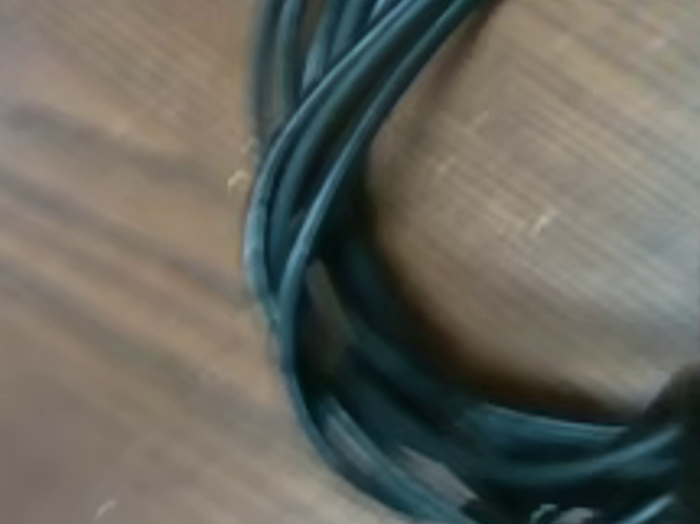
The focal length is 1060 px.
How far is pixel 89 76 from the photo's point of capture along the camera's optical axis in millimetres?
246

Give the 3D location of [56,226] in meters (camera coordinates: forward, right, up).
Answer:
(0.255, -0.063, 0.008)

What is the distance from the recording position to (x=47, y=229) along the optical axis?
25.7 centimetres

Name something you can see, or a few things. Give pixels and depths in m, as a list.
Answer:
- coil (525, 183): 0.188 m

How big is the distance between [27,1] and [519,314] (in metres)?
0.136

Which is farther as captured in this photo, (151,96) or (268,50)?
(151,96)

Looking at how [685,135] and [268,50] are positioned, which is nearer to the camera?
[685,135]

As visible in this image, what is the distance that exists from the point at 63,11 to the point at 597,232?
13.3 cm

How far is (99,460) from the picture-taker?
0.253 metres

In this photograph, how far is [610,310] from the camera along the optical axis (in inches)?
7.10

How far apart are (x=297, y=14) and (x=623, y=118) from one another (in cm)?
6.8

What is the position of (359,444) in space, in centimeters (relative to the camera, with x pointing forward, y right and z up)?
(19.8, 0.3, -3.3)

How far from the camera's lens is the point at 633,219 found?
17.7cm

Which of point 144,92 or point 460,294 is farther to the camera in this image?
point 144,92

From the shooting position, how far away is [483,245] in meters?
0.194

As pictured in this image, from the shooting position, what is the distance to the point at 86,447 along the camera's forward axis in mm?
256

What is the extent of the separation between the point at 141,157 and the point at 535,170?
9.2 cm

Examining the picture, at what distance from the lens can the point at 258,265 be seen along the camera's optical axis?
201mm
